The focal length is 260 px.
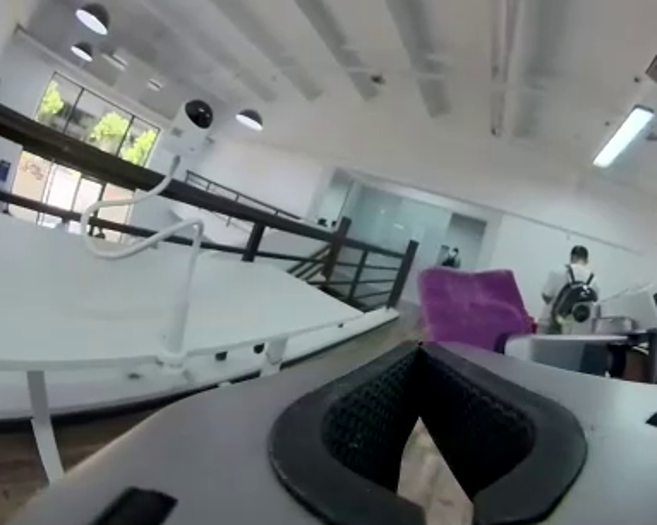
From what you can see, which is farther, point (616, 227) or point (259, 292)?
point (616, 227)

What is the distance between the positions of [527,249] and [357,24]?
14.603 ft

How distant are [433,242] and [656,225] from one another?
4.73m

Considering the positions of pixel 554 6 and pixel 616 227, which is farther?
pixel 616 227

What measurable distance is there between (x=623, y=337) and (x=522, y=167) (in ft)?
15.34

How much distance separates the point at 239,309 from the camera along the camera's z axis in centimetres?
85.3

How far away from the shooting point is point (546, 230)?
307.0 cm

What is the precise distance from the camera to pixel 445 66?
2858 mm

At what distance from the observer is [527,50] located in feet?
5.48

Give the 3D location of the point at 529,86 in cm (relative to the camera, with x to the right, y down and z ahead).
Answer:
(245.9, -225.8, 214.3)

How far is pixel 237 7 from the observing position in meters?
3.37

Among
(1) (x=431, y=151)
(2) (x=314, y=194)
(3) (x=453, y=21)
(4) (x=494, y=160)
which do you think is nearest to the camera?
(3) (x=453, y=21)

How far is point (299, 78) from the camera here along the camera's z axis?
498.3cm

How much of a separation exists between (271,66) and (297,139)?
5.996ft

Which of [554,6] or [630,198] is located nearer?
[554,6]

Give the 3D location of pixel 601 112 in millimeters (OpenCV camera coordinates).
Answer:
(3240, -1785, 1643)

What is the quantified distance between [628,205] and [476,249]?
362.5cm

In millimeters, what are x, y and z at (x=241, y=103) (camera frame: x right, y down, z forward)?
(-2893, -4550, 7117)

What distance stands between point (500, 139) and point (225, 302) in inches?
188.80

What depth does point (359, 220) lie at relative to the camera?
282.84 inches

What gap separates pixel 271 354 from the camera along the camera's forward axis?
1.34 metres

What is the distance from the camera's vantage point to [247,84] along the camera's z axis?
5504mm

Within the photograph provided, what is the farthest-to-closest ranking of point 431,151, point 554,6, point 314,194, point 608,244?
1. point 314,194
2. point 431,151
3. point 608,244
4. point 554,6
